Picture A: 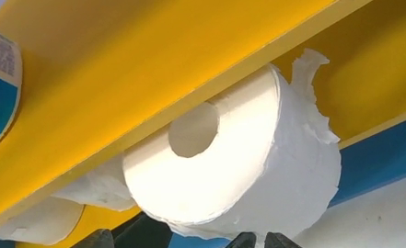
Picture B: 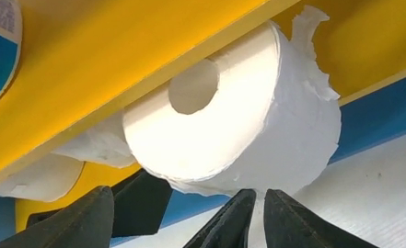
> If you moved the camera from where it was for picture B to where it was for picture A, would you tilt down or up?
up
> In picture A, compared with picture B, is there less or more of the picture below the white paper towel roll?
less
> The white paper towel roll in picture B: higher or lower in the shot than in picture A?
higher
